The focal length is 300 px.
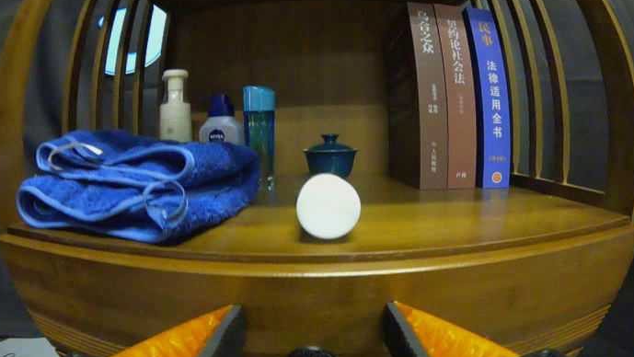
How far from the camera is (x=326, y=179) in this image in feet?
0.57

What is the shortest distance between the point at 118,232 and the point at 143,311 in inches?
2.30

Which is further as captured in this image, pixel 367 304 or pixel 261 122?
pixel 261 122

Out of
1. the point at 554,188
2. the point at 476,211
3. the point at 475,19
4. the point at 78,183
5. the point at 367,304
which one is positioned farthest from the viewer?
the point at 475,19

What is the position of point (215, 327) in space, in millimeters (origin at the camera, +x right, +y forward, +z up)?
(-45, 112, -75)

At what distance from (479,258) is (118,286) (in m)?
0.20

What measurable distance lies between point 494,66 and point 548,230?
254 mm

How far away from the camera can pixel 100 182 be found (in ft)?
0.55

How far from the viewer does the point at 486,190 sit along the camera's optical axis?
1.020ft

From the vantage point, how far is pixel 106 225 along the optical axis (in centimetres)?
15.8

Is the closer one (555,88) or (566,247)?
(566,247)

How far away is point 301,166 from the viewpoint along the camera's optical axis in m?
0.50

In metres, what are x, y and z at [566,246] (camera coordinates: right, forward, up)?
(0.156, 0.136, -0.046)

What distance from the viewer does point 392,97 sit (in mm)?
445

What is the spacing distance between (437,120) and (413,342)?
11.50 inches

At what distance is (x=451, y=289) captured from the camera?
133mm

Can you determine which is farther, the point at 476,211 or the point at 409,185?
the point at 409,185

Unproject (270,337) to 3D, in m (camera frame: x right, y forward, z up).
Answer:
(-0.025, 0.135, -0.094)

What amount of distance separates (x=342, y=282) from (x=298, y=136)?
38.2 cm

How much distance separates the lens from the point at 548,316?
5.31 inches

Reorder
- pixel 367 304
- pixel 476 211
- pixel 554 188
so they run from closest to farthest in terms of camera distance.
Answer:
pixel 367 304, pixel 476 211, pixel 554 188

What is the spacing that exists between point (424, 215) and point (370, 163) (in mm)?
285

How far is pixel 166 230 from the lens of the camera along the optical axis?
14.9 centimetres
